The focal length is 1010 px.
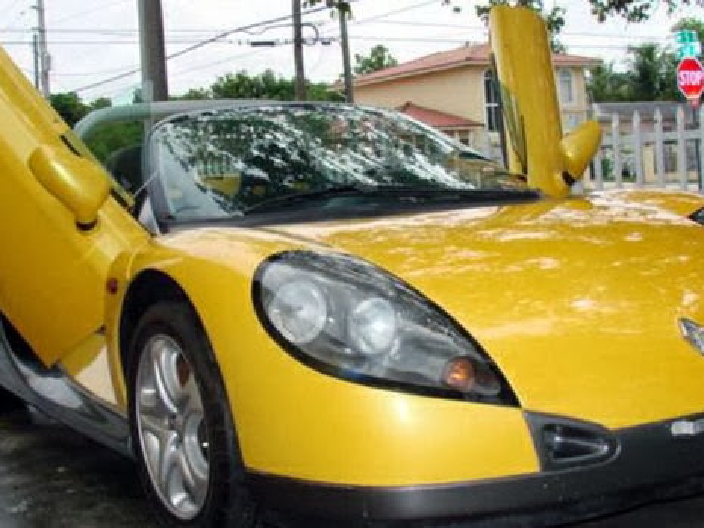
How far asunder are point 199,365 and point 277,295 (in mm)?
347

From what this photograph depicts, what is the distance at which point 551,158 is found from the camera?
14.2 ft

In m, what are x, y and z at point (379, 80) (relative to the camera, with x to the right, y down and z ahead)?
(1.45, -9.76, 53.75)

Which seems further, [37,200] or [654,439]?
[37,200]

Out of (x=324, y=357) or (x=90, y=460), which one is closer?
(x=324, y=357)

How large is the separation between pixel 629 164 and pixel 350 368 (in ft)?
16.1

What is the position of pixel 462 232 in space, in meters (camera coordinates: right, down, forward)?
(0.34, -0.10, 3.08)

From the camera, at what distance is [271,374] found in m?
2.46

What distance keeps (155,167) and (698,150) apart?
129 inches

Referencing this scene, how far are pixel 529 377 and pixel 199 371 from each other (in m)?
0.89

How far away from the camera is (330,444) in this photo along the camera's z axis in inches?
93.0

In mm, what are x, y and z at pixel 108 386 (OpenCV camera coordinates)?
(-849, 427, 3516)

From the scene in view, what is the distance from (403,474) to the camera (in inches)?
91.0

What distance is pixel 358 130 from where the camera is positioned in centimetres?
414

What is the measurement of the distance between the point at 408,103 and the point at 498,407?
4969 cm

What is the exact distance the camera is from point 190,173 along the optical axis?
12.0 feet

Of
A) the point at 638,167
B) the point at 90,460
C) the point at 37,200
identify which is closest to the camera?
the point at 37,200

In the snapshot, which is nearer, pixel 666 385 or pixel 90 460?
pixel 666 385

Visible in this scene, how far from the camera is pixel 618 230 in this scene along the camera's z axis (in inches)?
124

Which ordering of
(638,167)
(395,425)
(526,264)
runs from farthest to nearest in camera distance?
(638,167), (526,264), (395,425)

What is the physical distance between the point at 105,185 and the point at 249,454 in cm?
114

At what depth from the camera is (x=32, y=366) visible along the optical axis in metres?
4.18

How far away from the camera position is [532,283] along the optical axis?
2715 mm
